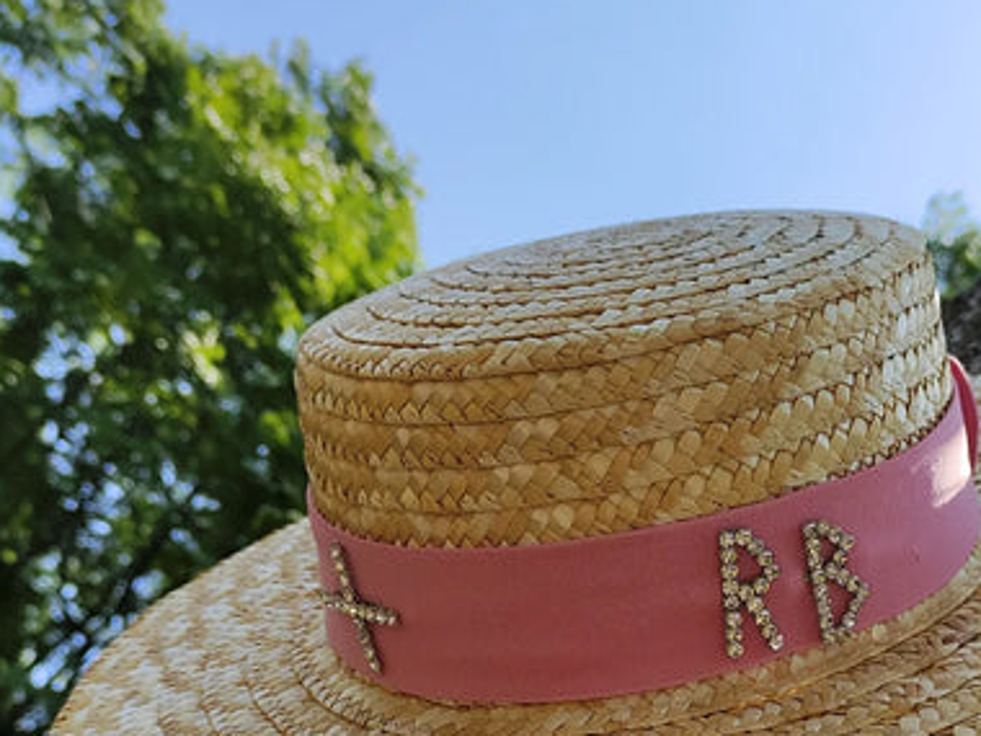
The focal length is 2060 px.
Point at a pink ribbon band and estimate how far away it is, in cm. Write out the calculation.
Position in the image: (659, 584)
Endpoints: (334, 646), (979, 522)
Apparent size = sqrt((979 - 334)**2 + (646 - 522)**2) = 657 px
Physical size ~ 17.4 cm
Depth = focal length * physical size / apparent size = 2060 * 17.4 / 657 = 54.6 cm
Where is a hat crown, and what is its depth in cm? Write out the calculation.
Position in the image: (623, 378)
Endpoints: (308, 435), (938, 321)
Apparent size = sqrt((938 - 308)**2 + (435 - 321)**2) = 640 px
Physical size ~ 16.9 cm
Depth = focal length * physical size / apparent size = 2060 * 16.9 / 640 = 54.4 cm
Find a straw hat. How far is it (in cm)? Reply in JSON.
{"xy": [768, 698], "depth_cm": 54.6}
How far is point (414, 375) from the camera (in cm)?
54.2
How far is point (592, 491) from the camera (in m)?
0.529
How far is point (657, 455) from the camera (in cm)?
52.6
